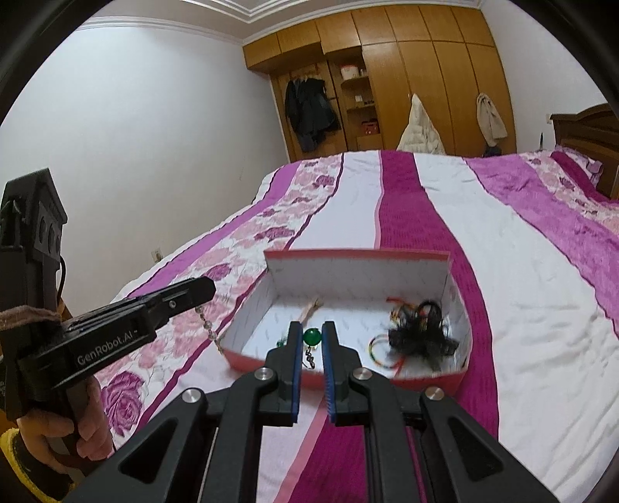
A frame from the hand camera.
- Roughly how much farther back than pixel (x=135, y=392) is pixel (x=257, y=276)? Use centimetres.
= 21.7
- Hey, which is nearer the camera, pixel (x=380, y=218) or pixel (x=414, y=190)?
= pixel (x=380, y=218)
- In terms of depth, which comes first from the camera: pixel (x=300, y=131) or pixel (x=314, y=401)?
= pixel (x=314, y=401)
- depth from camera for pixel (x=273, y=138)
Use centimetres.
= 277.4
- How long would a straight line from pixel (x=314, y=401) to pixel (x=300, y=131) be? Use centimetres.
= 322.7
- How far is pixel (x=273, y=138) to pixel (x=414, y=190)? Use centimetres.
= 254.9
